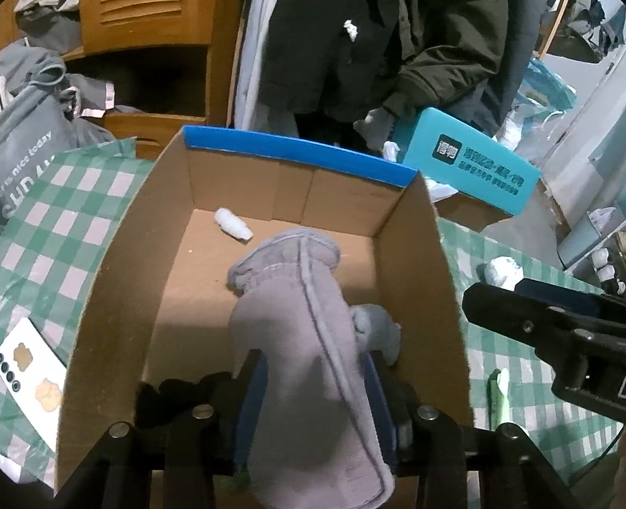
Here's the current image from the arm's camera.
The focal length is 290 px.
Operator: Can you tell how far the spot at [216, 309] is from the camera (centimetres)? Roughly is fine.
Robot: ~25 centimetres
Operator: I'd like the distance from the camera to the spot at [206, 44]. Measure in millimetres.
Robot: ~475 millimetres
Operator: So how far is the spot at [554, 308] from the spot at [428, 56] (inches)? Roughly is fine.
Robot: ~21 inches
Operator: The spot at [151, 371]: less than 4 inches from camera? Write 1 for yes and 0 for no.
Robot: 0
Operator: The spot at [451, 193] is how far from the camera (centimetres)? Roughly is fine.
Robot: ~53 centimetres
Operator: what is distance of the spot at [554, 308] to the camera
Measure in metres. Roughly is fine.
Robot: ~0.08 metres
